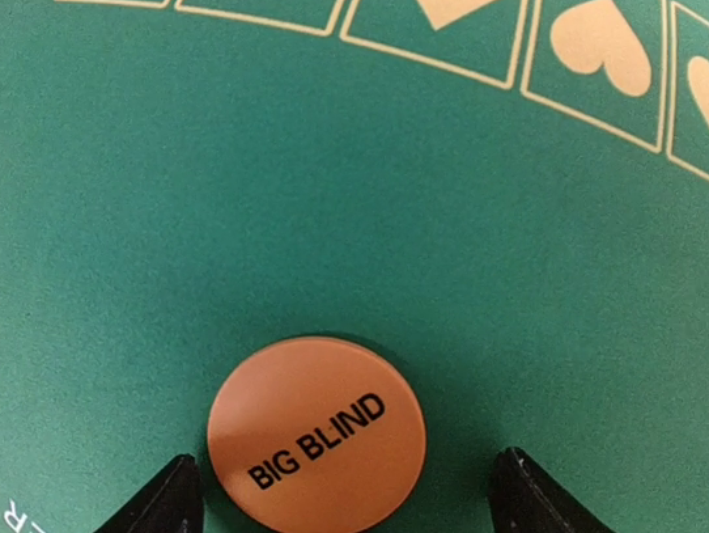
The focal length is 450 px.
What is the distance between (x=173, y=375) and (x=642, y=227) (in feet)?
0.392

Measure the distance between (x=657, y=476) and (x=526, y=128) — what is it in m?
0.100

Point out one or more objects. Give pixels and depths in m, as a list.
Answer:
- orange button [315,436]: 0.093 m

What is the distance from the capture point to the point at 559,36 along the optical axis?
0.098 metres

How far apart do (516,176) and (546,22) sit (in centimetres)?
4.4

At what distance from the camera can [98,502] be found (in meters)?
0.096

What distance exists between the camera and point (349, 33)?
9.7 cm

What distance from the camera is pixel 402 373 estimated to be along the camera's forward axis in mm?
97

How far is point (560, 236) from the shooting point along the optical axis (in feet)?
0.319

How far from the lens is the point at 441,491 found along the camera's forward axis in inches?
3.81

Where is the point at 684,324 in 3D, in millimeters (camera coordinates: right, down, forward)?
(88, 16, 97)

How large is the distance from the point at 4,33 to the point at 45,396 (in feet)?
0.361

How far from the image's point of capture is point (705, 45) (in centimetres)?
9.8

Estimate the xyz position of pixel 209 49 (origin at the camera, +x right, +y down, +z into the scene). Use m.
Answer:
(-0.035, -0.053, 0.097)

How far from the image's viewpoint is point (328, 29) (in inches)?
3.83
